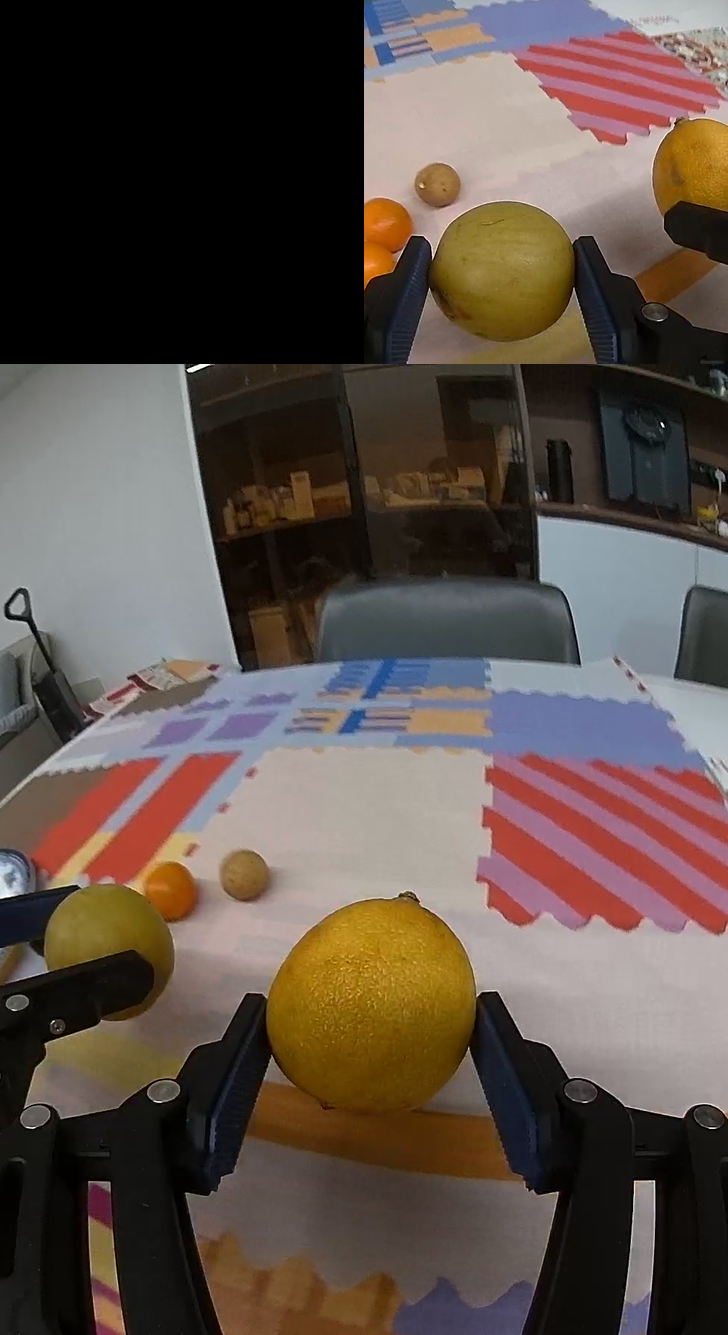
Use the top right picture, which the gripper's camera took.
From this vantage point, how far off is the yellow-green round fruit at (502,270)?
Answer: It's 9.7 centimetres away.
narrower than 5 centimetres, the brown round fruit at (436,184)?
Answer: yep
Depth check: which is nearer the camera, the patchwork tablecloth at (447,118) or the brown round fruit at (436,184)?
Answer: The brown round fruit sits closer.
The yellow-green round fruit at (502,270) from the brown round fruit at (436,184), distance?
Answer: It comes to 13.0 centimetres.
